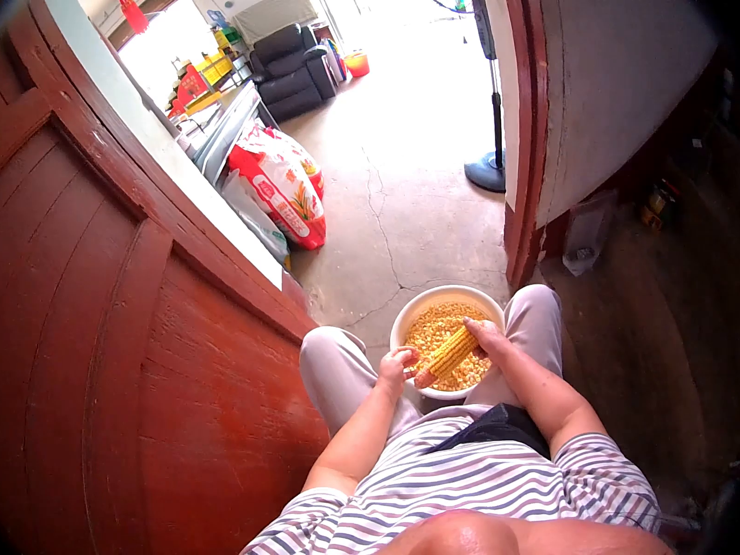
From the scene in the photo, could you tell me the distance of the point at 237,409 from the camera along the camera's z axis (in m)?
0.475

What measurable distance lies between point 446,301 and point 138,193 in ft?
2.490

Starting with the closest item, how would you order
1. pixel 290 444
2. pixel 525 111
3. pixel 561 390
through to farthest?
pixel 561 390, pixel 525 111, pixel 290 444

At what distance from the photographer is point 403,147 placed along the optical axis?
169.7 centimetres

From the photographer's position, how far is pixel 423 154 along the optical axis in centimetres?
159.0

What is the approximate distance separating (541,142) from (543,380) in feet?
1.552

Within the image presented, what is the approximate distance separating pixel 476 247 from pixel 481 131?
1212 millimetres

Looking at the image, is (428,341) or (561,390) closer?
(561,390)

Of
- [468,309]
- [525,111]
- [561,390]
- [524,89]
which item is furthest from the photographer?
[468,309]

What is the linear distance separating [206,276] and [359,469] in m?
0.458

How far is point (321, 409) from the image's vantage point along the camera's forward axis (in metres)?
0.535

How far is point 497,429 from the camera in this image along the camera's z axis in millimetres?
341

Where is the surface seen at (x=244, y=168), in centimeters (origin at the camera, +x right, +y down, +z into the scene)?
(-47.6, -42.0, 95.5)

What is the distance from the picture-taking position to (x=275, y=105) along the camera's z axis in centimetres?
249.0

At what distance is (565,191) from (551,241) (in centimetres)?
21.6

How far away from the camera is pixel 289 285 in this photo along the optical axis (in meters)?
1.071

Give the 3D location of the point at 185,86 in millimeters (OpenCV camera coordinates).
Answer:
(-1688, -1789, 1776)

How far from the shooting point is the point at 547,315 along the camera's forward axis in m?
0.484

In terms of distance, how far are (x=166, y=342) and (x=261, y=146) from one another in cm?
92.3

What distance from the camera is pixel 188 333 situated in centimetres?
42.1

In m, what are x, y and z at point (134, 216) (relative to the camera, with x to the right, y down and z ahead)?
(-0.387, -0.102, 0.341)

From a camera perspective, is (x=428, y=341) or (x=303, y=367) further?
(x=428, y=341)

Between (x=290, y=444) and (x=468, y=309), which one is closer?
(x=290, y=444)
